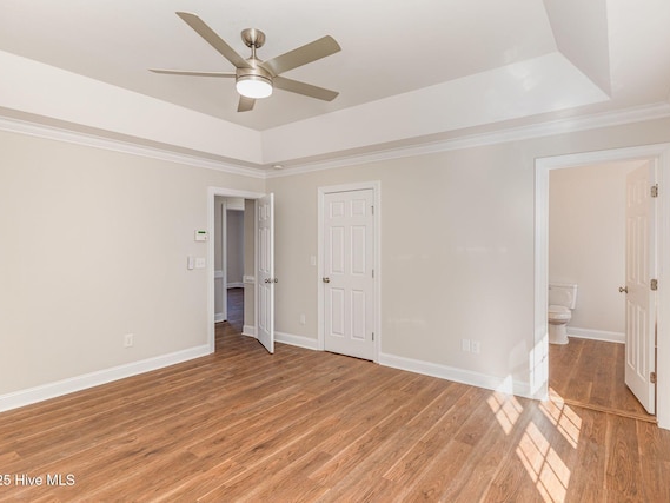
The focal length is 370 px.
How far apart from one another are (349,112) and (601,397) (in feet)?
11.9

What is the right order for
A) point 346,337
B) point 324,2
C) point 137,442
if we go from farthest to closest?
1. point 346,337
2. point 137,442
3. point 324,2

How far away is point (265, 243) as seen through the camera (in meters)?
4.98

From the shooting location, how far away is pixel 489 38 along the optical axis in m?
2.53

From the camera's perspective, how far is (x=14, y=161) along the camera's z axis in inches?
128

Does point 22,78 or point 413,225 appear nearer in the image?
point 22,78

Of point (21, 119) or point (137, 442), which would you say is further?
point (21, 119)

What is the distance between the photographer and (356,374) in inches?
158

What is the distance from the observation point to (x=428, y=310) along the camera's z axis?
3963 mm

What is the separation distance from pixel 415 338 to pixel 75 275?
347 centimetres

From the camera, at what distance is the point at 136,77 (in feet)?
10.6

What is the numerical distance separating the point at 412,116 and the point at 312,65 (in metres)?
1.13

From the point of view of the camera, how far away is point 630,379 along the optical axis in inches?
132

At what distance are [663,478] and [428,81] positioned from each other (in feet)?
10.7

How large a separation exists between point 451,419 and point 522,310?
48.2 inches

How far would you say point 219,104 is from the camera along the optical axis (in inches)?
152

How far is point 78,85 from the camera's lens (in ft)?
10.6

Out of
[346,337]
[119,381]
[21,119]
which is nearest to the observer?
[21,119]

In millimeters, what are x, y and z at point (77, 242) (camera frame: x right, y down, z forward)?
(-2475, -91, 3635)

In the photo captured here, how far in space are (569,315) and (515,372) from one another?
2.08 m

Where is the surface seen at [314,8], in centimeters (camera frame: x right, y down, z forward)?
(-12, -146, 224)

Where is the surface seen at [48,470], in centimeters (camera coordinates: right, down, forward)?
(-177, 136, 235)

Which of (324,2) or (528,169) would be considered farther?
(528,169)
